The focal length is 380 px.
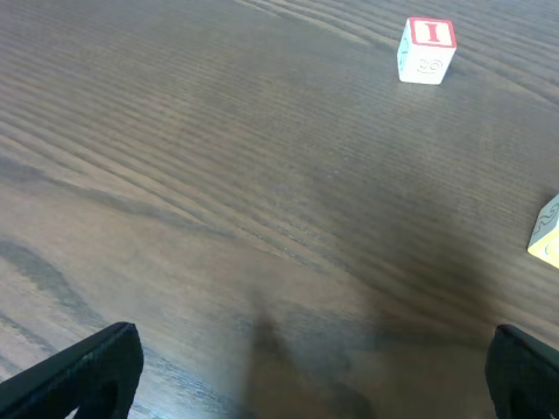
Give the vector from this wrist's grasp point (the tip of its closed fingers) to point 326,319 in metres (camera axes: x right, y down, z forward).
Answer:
(0.016, 0.019, 0.085)

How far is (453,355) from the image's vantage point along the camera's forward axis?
0.558 ft

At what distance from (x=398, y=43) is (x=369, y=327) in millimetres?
214

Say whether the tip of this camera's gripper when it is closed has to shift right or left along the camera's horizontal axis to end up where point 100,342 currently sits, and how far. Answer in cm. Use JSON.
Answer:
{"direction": "left", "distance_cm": 4.5}

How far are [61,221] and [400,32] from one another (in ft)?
0.869

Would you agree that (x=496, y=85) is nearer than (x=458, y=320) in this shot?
No

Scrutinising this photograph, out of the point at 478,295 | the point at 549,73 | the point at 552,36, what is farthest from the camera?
the point at 552,36

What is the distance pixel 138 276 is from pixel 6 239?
0.239 feet

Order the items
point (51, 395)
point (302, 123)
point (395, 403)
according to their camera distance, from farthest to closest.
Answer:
1. point (302, 123)
2. point (395, 403)
3. point (51, 395)

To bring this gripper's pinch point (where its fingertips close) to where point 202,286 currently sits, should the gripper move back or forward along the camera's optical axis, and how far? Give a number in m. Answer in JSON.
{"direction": "forward", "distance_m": 0.095}

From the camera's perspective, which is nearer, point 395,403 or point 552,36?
point 395,403

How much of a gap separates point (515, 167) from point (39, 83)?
0.310m

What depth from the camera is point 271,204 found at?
0.212m

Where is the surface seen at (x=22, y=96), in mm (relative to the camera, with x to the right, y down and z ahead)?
(-163, -73, 254)

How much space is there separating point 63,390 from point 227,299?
0.116 meters

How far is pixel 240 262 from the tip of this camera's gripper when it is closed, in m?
0.104

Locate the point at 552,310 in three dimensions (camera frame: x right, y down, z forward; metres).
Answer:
(0.138, 0.051, 0.179)

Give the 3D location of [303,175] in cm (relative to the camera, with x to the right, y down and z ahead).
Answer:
(1.4, -2.0, 22.1)

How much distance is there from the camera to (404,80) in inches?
10.16

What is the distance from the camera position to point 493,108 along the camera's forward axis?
24.6cm

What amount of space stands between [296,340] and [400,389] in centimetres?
5.1

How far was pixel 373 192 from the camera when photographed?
21.4cm

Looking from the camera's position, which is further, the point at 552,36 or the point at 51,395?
the point at 552,36

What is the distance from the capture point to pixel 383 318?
180mm

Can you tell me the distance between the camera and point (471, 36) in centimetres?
28.3

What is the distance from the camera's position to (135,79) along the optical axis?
260 millimetres

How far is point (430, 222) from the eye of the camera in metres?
0.204
